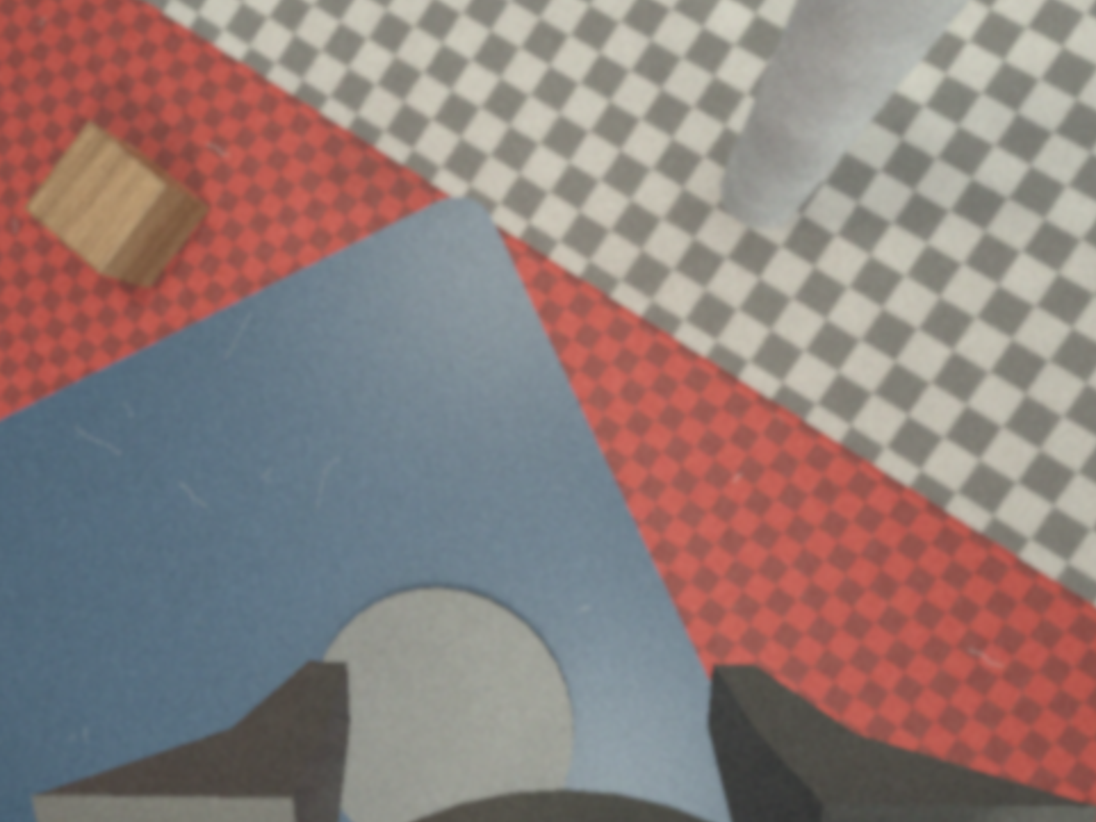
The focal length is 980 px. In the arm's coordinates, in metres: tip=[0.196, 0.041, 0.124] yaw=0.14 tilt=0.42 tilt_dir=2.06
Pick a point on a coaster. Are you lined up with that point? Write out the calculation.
Coaster: pixel (447, 707)
Where the gripper would land: (575, 550)
Gap right in the picture ≈ -0.049 m
Gap up in the picture ≈ -0.059 m
Picture right, in the arm's axes = (cos(yaw), sin(yaw)) = (cos(0.14), sin(0.14)) = (0.990, 0.140)
Picture up, in the arm's axes = (-sin(yaw), cos(yaw)) = (-0.140, 0.990)
Move = gap right × picture right + gap up × picture up = -0.049 × (0.990, 0.140) + (-0.059) × (-0.140, 0.990) = (-0.040, -0.065) m
New position = tip + move = (0.196, 0.041) + (-0.040, -0.065) = (0.156, -0.024) m
Distance to move = √((-0.040)² + (-0.065)²) = 0.076 m
Lined up (within 0.02 m)? 0.076 ≥ 0.02, so no
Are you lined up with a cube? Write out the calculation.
Cube: pixel (115, 208)
Where the gripper would land: (575, 550)
Gap right in the picture ≈ -0.169 m
Gap up in the picture ≈ 0.128 m
Picture right, in the arm's axes = (cos(yaw), sin(yaw)) = (cos(0.14), sin(0.14)) = (0.990, 0.140)
Picture up, in the arm's axes = (-sin(yaw), cos(yaw)) = (-0.140, 0.990)
Move = gap right × picture right + gap up × picture up = -0.169 × (0.990, 0.140) + 0.128 × (-0.140, 0.990) = (-0.185, 0.103) m
New position = tip + move = (0.196, 0.041) + (-0.185, 0.103) = (0.011, 0.144) m
Distance to move = √((-0.185)² + 0.103²) = 0.212 m
Lined up (within 0.02 m)? 0.212 ≥ 0.02, so no
